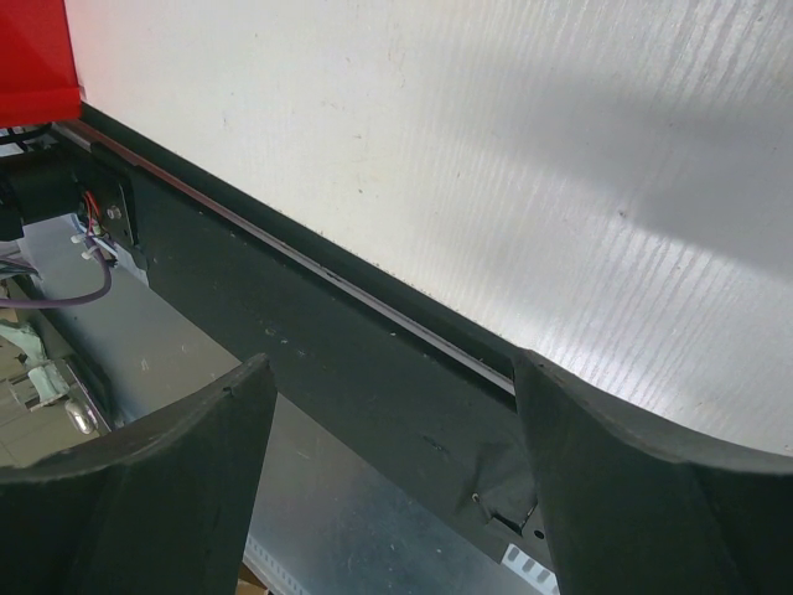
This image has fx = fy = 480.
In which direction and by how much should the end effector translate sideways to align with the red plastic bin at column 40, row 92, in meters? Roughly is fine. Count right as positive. -0.29
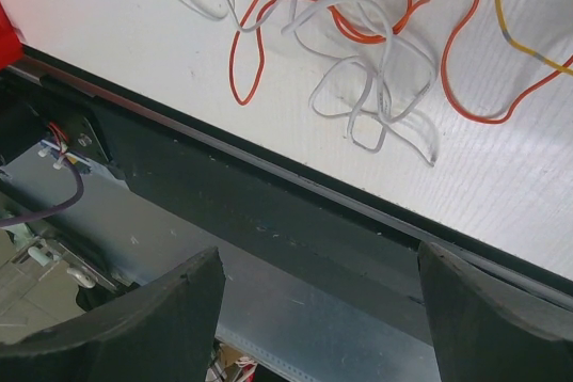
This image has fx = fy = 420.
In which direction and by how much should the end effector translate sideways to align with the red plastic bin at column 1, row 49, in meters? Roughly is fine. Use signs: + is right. -0.27
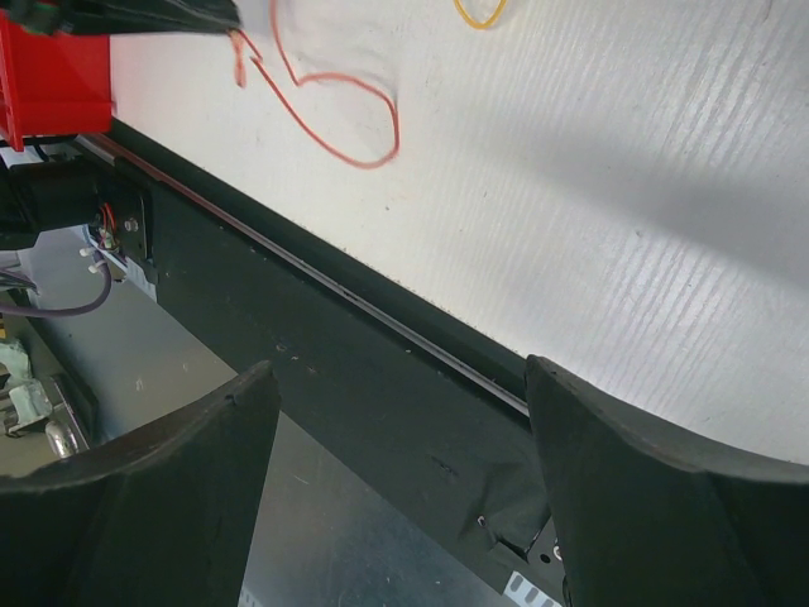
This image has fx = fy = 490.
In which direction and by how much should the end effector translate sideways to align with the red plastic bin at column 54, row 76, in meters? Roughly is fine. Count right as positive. -0.28
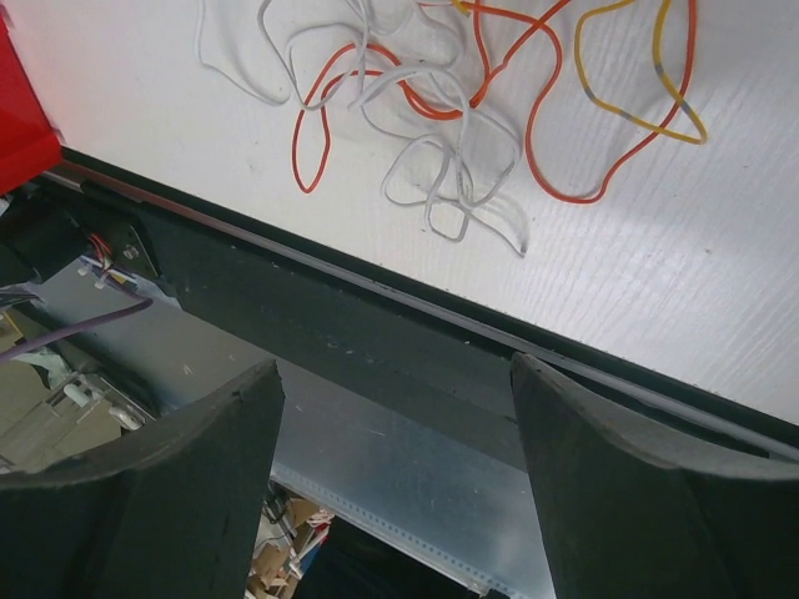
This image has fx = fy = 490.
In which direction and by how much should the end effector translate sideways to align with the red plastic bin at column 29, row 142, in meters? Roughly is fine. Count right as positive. -0.27
